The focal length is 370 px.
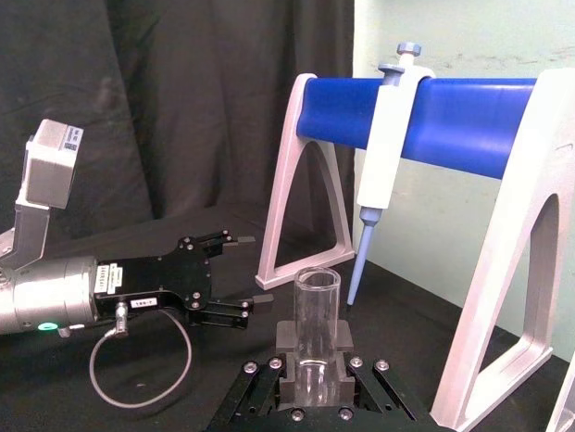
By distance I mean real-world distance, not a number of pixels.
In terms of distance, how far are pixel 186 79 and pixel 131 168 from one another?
0.201 meters

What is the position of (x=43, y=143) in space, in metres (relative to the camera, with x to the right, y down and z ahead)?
(-0.142, -0.042, 0.210)

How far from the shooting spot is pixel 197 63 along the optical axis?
69.8 cm

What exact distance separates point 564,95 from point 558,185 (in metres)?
0.064

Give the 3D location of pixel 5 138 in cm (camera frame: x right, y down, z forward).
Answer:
(-44.8, -12.3, 57.1)

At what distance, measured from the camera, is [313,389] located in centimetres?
14.0

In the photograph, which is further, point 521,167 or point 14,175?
point 14,175

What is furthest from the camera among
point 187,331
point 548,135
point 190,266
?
point 187,331

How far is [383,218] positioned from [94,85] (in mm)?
680

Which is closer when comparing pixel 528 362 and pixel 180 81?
pixel 528 362

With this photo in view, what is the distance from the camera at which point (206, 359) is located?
388mm

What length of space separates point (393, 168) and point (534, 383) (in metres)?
0.254

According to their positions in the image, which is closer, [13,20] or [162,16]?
[13,20]

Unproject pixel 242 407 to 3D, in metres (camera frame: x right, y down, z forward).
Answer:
(-0.015, 0.064, 0.121)

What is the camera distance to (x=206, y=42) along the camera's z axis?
0.692 metres

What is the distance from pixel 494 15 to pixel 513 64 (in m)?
0.087

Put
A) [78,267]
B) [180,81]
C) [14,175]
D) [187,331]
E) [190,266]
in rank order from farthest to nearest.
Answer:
[180,81]
[14,175]
[187,331]
[190,266]
[78,267]

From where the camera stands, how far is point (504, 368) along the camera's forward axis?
351 mm

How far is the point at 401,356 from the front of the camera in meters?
0.391

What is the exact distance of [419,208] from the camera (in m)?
0.823

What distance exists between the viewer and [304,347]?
14.3cm

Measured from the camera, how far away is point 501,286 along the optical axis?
25.1cm

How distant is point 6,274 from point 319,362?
0.254 metres
